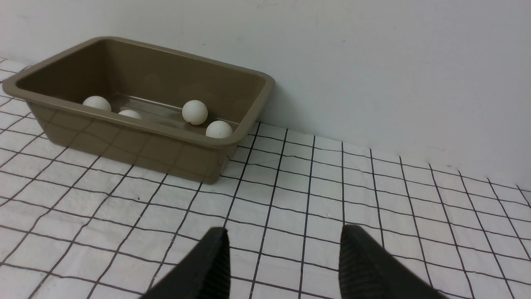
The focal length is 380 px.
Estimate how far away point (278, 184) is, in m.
0.530
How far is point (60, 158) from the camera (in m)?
0.506
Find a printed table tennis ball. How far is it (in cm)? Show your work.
Position in the image: (194, 108)
Endpoints: (185, 103), (204, 121)
Apparent size = √((204 - 185)² + (121 - 103)²) = 26 px
Actual size ≈ 4.0 cm
Distance = focal length × actual size / apparent size = 380 × 4.0 / 26 = 58.5 cm
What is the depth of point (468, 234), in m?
0.500
